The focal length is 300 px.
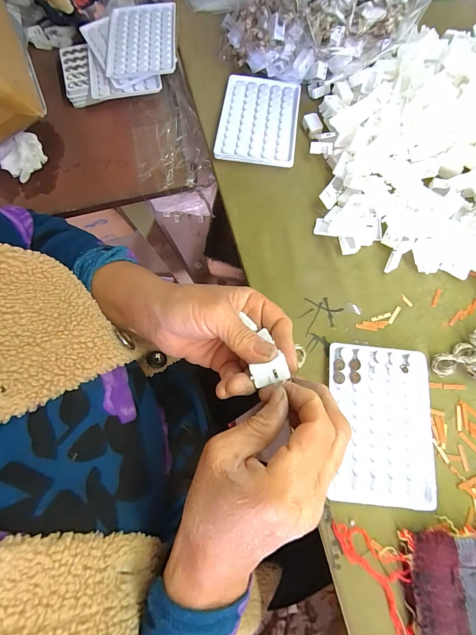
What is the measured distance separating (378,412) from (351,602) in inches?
5.68

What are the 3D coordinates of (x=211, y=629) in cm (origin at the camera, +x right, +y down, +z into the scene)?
(-1.2, 17.0, 20.2)

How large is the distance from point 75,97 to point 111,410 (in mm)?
418

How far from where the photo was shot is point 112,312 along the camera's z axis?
28.8 centimetres

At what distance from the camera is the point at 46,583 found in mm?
192

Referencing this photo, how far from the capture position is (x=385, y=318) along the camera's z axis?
302mm

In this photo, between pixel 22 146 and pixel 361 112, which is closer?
pixel 361 112

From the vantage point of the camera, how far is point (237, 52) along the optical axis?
345mm

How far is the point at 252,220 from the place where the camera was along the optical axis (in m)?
0.326

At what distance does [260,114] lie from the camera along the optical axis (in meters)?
0.338

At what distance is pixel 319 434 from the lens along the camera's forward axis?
18.0 centimetres

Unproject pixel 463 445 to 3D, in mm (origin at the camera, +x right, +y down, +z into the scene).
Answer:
(210, 112, 282)

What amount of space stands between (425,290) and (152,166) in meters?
0.371

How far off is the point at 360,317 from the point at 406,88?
266 millimetres

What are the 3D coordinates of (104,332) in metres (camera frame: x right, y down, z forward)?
(-0.106, 0.007, 0.260)

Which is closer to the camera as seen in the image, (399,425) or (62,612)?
(62,612)

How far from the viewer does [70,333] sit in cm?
24.4

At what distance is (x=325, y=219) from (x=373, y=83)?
0.578ft

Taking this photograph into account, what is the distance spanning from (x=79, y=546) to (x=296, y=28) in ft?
1.602

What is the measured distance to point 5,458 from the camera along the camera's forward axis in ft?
0.685

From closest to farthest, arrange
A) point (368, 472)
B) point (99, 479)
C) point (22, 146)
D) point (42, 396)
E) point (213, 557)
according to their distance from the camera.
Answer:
point (213, 557)
point (42, 396)
point (99, 479)
point (368, 472)
point (22, 146)

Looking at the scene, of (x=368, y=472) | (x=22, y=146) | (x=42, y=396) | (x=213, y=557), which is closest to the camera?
(x=213, y=557)

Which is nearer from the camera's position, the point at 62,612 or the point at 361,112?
the point at 62,612
